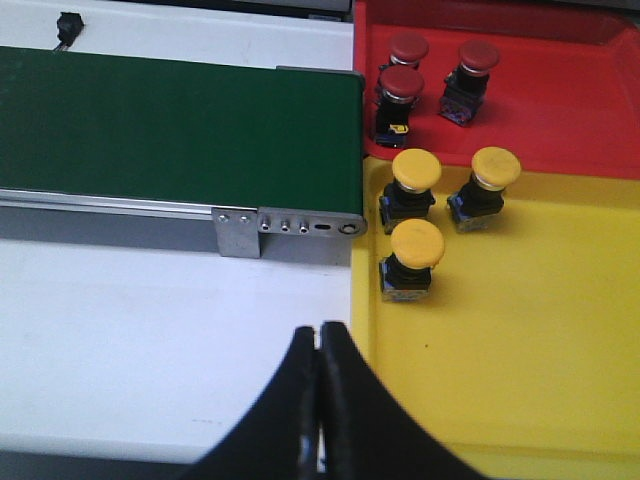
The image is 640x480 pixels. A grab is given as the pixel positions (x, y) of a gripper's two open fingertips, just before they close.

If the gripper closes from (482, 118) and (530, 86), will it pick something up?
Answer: No

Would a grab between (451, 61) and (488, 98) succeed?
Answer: Yes

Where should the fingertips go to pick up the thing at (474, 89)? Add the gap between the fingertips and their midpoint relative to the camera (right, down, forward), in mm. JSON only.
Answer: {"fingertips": [[440, 69], [499, 87]], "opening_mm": 59, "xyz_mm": [146, -144, 475]}

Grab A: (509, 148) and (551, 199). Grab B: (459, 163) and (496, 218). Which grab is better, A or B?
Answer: B

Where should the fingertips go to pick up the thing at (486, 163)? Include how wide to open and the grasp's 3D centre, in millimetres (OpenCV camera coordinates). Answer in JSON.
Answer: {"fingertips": [[450, 172], [518, 204]], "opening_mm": 59, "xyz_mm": [137, -33, 406]}

